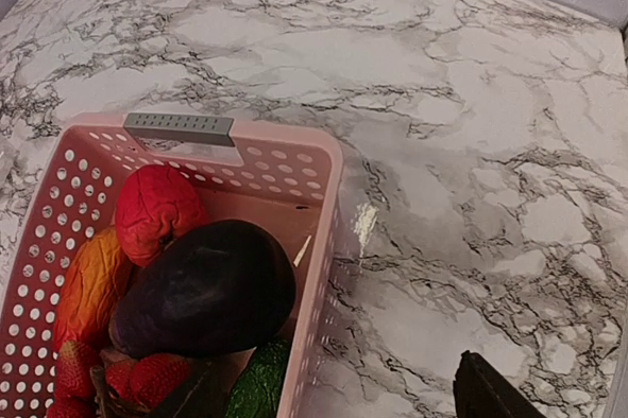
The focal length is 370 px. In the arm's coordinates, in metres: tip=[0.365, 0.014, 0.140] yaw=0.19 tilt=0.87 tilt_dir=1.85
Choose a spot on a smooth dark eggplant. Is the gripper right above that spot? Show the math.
Smooth dark eggplant: at (216, 295)
Spot straight below the gripper: (356, 361)
Offset right in the image ≈ -0.064 m
Offset up in the image ≈ 0.034 m
Image right, in the arm's axes = (cos(yaw), sin(yaw)) = (cos(0.19), sin(0.19)) = (0.982, 0.189)
Image up, in the arm's axes = (-sin(yaw), cos(yaw)) = (-0.189, 0.982)
Move = offset right × image right + offset up × image up = -0.064 × (0.982, 0.189) + 0.034 × (-0.189, 0.982) = (-0.069, 0.021) m
Target = tip + move = (0.365, 0.014) + (-0.069, 0.021) = (0.296, 0.035) m
Length of the move = √((-0.069)² + 0.021²) = 0.072 m
Lined up (within 0.02 m)? 0.072 ≥ 0.02, so no
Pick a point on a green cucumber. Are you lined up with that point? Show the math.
Green cucumber: at (256, 393)
Spot straight below the gripper: (356, 361)
Offset right in the image ≈ -0.053 m
Offset up in the image ≈ -0.018 m
Image right, in the arm's axes = (cos(yaw), sin(yaw)) = (cos(0.19), sin(0.19)) = (0.982, 0.189)
Image up, in the arm's axes = (-sin(yaw), cos(yaw)) = (-0.189, 0.982)
Move = offset right × image right + offset up × image up = -0.053 × (0.982, 0.189) + (-0.018) × (-0.189, 0.982) = (-0.049, -0.028) m
Target = tip + move = (0.365, 0.014) + (-0.049, -0.028) = (0.316, -0.014) m
Length of the move = √((-0.049)² + (-0.028)²) = 0.056 m
Lined up (within 0.02 m)? 0.056 ≥ 0.02, so no
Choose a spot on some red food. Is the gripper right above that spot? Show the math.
Red food: at (159, 207)
Spot straight below the gripper: (356, 361)
Offset right in the image ≈ -0.112 m
Offset up in the image ≈ 0.086 m
Image right, in the arm's axes = (cos(yaw), sin(yaw)) = (cos(0.19), sin(0.19)) = (0.982, 0.189)
Image up, in the arm's axes = (-sin(yaw), cos(yaw)) = (-0.189, 0.982)
Move = offset right × image right + offset up × image up = -0.112 × (0.982, 0.189) + 0.086 × (-0.189, 0.982) = (-0.126, 0.063) m
Target = tip + move = (0.365, 0.014) + (-0.126, 0.063) = (0.239, 0.077) m
Length of the move = √((-0.126)² + 0.063²) = 0.141 m
Lined up (within 0.02 m)? 0.141 ≥ 0.02, so no
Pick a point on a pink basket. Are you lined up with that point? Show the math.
Pink basket: at (274, 180)
Spot straight below the gripper: (356, 361)
Offset right in the image ≈ -0.046 m
Offset up in the image ≈ 0.111 m
Image right, in the arm's axes = (cos(yaw), sin(yaw)) = (cos(0.19), sin(0.19)) = (0.982, 0.189)
Image up, in the arm's axes = (-sin(yaw), cos(yaw)) = (-0.189, 0.982)
Move = offset right × image right + offset up × image up = -0.046 × (0.982, 0.189) + 0.111 × (-0.189, 0.982) = (-0.066, 0.100) m
Target = tip + move = (0.365, 0.014) + (-0.066, 0.100) = (0.299, 0.114) m
Length of the move = √((-0.066)² + 0.100²) = 0.120 m
Lined up (within 0.02 m)? 0.120 ≥ 0.02, so no
